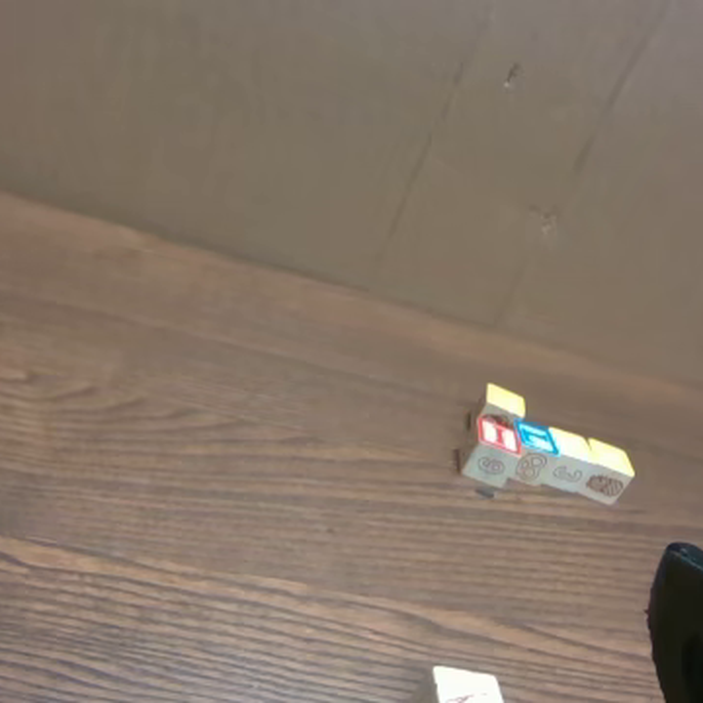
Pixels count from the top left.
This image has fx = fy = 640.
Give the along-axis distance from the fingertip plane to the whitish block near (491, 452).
27.6 cm or so.
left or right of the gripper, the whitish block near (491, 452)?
It's right for the whitish block near (491, 452).
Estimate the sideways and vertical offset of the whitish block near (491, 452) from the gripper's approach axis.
Move the gripper 12.0 cm to the right and 17.0 cm down.
